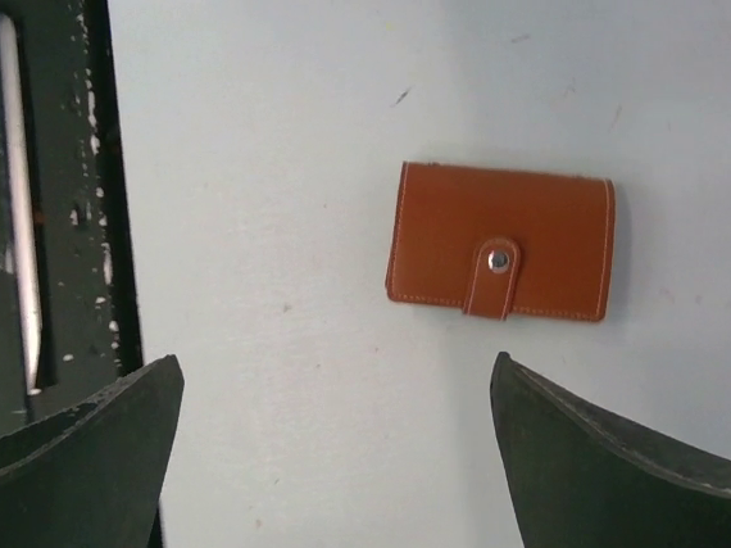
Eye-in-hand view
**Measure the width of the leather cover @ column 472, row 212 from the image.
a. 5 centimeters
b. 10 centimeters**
b.

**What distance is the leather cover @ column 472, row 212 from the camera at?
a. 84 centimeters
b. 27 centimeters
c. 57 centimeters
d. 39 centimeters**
b.

